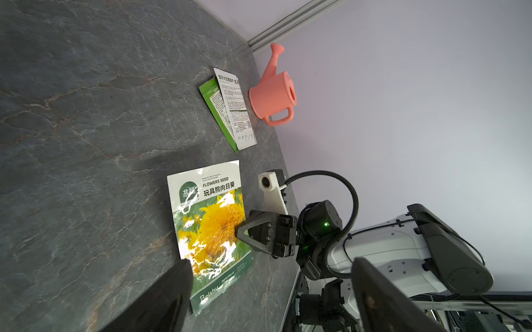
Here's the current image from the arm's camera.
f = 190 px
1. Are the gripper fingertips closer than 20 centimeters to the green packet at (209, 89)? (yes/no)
No
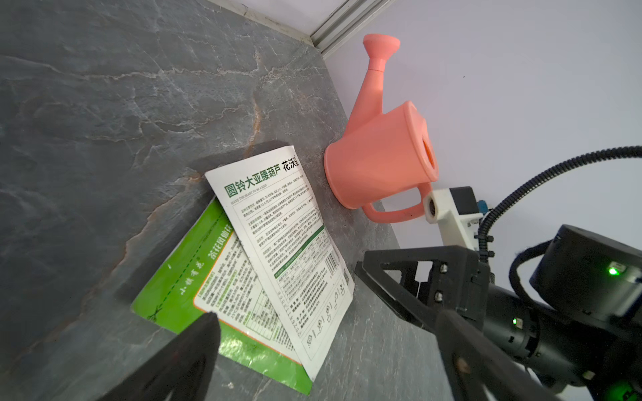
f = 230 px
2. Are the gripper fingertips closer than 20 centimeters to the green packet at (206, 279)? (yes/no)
Yes
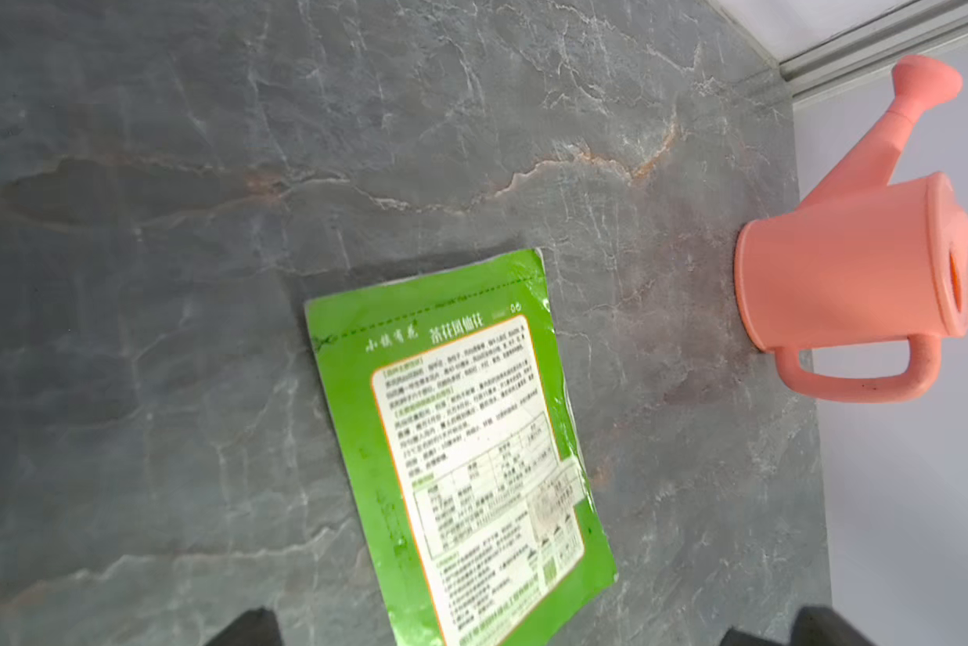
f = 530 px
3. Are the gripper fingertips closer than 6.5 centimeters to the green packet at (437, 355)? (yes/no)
No
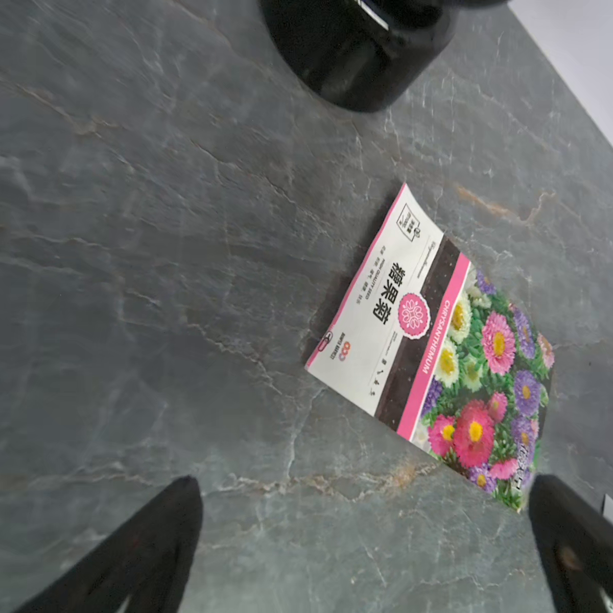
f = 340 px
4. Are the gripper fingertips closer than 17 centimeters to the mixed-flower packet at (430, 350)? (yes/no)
Yes
